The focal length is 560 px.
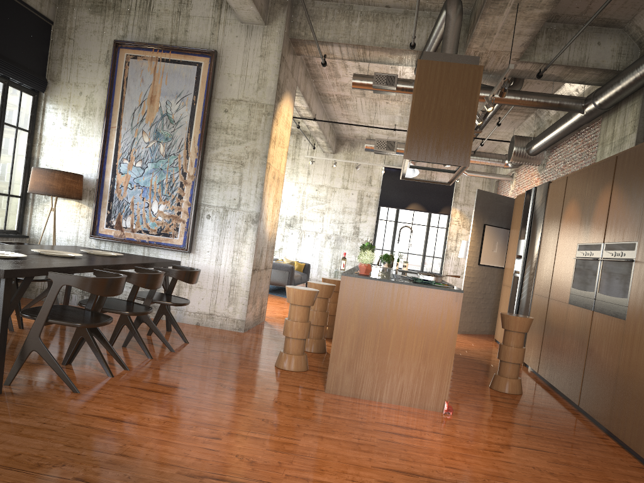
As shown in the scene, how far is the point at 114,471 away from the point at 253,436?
117 centimetres

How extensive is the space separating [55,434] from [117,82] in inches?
254

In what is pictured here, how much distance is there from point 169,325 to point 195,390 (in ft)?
9.23

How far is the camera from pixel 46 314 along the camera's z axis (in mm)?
4652

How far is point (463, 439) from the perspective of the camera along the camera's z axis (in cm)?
489

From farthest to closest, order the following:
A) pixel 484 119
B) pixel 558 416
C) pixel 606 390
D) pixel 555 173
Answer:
pixel 484 119
pixel 555 173
pixel 558 416
pixel 606 390

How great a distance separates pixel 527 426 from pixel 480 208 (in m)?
7.09

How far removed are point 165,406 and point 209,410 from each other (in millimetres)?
367

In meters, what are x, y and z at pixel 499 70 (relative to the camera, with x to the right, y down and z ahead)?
(2.84, -3.03, 8.92)

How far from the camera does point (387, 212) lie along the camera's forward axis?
19484 millimetres

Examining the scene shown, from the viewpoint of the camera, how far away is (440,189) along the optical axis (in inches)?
753

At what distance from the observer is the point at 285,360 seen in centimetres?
656

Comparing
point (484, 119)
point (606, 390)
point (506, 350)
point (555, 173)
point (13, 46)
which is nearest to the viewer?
point (606, 390)

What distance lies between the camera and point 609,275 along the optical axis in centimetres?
614

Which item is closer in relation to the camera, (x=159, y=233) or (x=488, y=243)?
(x=159, y=233)

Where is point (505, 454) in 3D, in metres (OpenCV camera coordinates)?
(1.54, 1.63, 4.66)

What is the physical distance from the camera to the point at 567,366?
702 cm

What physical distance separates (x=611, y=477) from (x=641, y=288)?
1846 mm

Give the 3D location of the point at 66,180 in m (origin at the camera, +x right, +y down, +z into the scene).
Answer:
(-3.76, -1.16, 8.21)

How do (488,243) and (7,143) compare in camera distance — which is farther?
(488,243)

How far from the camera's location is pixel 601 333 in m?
6.11

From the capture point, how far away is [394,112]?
15.0 metres

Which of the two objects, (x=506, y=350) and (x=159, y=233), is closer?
(x=506, y=350)
